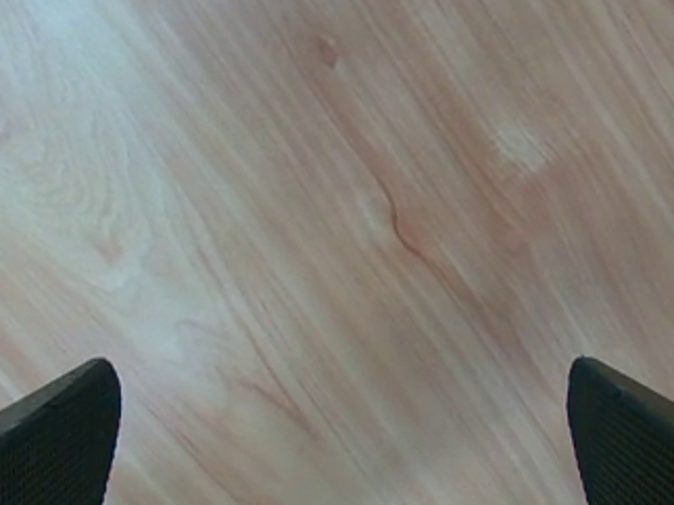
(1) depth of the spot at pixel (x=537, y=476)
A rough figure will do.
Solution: Around 27 centimetres.
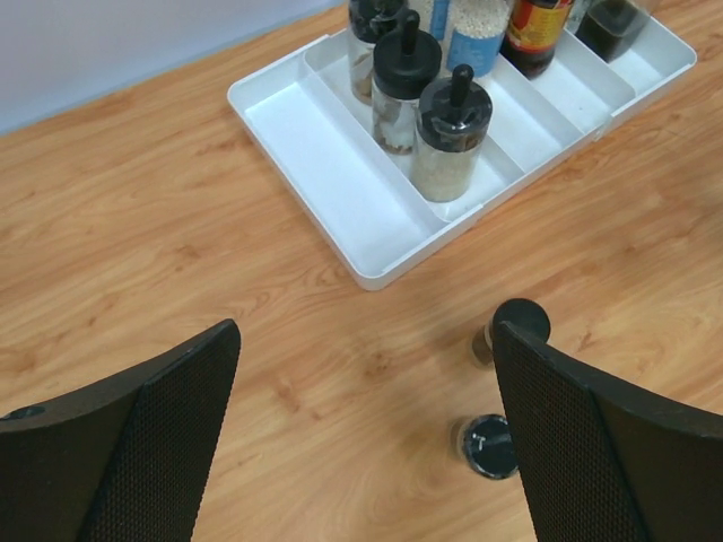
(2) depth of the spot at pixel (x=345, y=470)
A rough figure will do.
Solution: Around 38 centimetres.
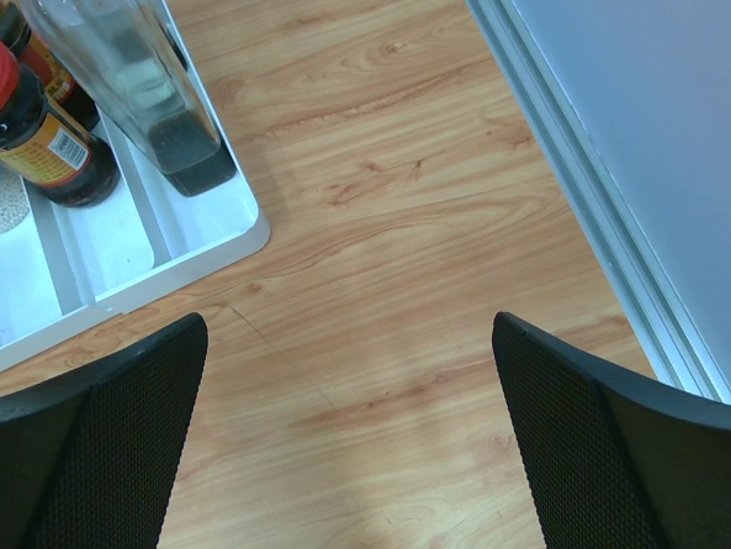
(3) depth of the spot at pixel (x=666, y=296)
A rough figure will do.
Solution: Around 41 centimetres.
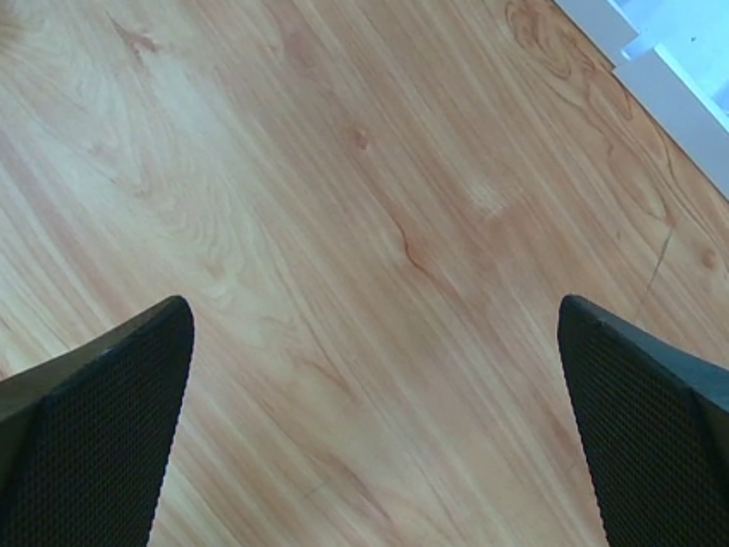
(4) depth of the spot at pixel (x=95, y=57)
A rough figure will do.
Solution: Around 30 centimetres.
